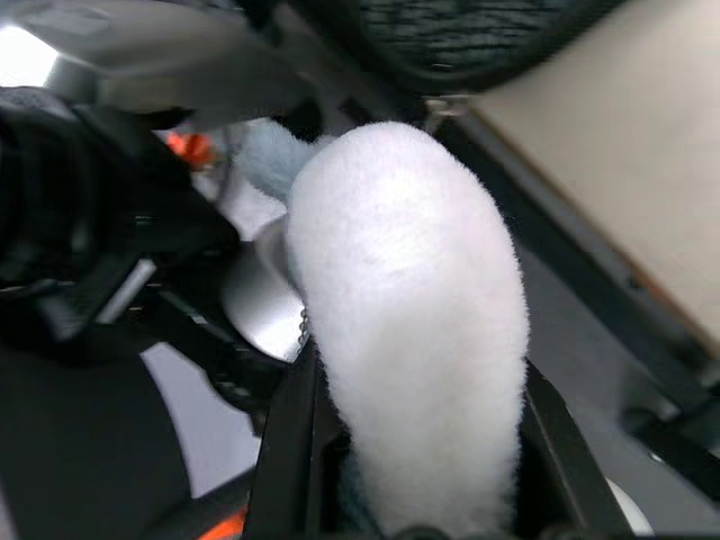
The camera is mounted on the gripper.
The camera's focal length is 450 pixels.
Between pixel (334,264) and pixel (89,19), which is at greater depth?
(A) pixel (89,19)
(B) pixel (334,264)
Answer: A
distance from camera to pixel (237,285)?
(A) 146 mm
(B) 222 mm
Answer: B
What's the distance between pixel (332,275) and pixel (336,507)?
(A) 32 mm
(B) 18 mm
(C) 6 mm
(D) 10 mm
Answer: A
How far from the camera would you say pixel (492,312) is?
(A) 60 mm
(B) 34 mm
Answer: A
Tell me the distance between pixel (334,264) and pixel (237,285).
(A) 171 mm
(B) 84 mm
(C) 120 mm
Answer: A
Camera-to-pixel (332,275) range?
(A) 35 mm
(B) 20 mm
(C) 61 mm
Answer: C
